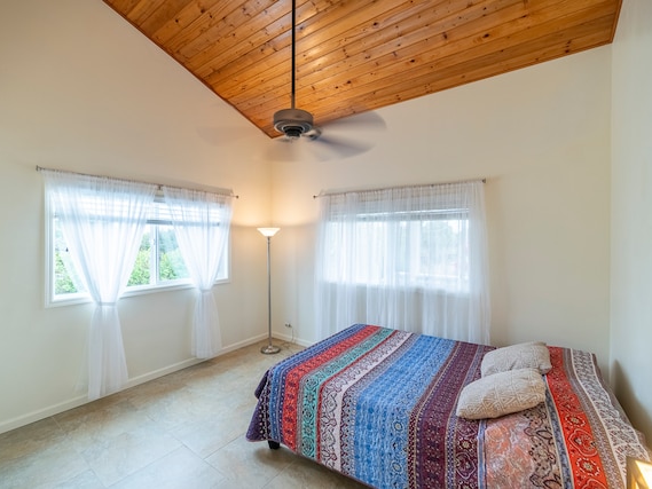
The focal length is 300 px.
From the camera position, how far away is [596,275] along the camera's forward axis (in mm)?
2607

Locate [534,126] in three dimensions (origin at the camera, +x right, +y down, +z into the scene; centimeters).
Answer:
(185, -106, 282)

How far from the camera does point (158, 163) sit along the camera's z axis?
331cm

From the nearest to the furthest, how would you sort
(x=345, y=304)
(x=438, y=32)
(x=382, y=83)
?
(x=438, y=32) < (x=382, y=83) < (x=345, y=304)

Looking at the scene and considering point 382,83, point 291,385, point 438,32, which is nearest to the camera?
point 291,385

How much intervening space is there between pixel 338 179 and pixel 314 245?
972mm

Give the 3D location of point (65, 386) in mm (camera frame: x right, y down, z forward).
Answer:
(-2387, 1302, 2650)

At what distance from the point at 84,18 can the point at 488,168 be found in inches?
162

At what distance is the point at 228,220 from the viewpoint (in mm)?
3970

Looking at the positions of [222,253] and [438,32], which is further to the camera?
[222,253]

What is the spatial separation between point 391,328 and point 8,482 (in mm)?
3287

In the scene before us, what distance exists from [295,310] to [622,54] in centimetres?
412

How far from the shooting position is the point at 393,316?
351cm

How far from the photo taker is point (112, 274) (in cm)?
286

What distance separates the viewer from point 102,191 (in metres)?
2.82

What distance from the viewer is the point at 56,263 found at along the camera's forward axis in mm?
2625

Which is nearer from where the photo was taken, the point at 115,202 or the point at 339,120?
the point at 115,202

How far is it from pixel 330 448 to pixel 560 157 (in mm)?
2945

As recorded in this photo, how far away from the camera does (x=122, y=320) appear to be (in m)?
3.05

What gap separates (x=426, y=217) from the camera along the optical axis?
3.28 m

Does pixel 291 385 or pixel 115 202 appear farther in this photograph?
pixel 115 202

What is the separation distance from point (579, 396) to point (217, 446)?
238cm

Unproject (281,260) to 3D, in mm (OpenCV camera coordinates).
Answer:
(-702, 248, 4637)
